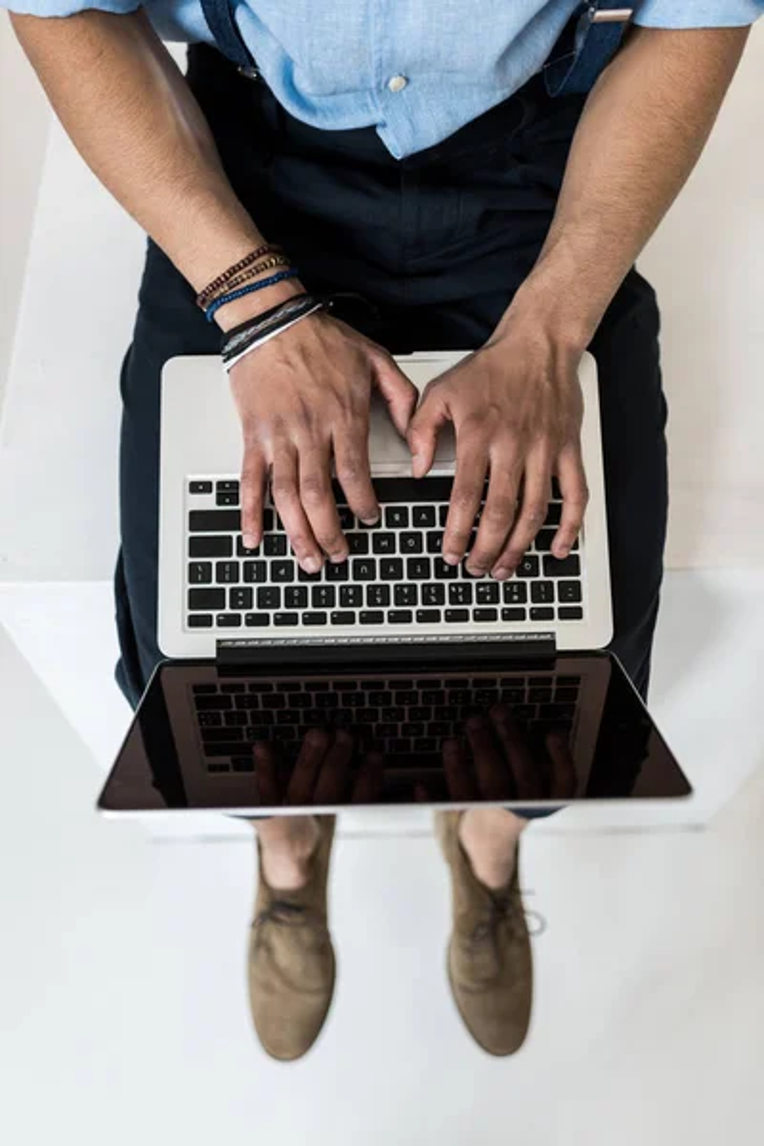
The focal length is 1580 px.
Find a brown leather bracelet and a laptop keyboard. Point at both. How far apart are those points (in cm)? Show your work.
Brown leather bracelet: pixel (233, 272), depth ≈ 106.2 cm
Laptop keyboard: pixel (369, 572), depth ≈ 104.8 cm
Gap in the image plane ≈ 22.1 cm
Depth gap = 106.2 - 104.8 = 1.4 cm
Total distance = √(gap in the image plane² + depth gap²) = √(22.1² + 1.4²) = 22.1 cm
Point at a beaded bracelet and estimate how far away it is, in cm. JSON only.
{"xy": [247, 291], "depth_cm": 106.4}
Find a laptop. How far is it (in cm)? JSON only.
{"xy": [375, 644], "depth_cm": 104.4}
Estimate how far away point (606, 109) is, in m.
1.07
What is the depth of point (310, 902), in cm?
138.9
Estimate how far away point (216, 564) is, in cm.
104.8
